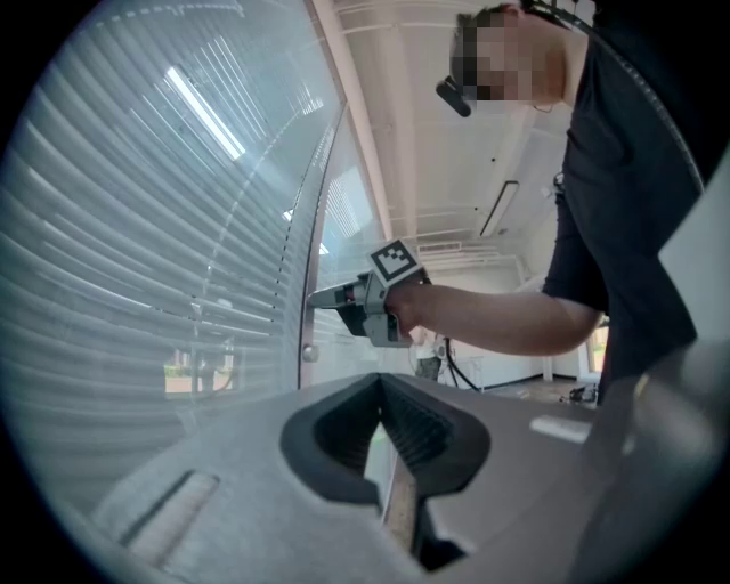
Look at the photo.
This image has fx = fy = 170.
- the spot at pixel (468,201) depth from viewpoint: 9.3 feet
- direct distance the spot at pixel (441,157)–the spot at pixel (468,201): 3.6 feet
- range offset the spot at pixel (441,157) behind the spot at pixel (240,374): 6.5 feet
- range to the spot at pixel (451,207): 9.9 feet
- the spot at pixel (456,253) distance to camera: 11.5 feet
